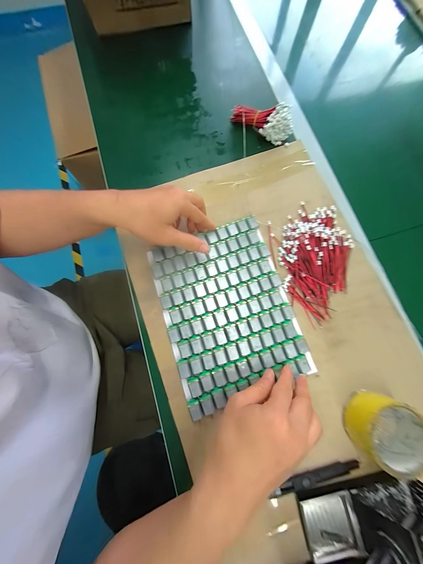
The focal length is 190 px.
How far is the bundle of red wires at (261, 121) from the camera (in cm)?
38.0
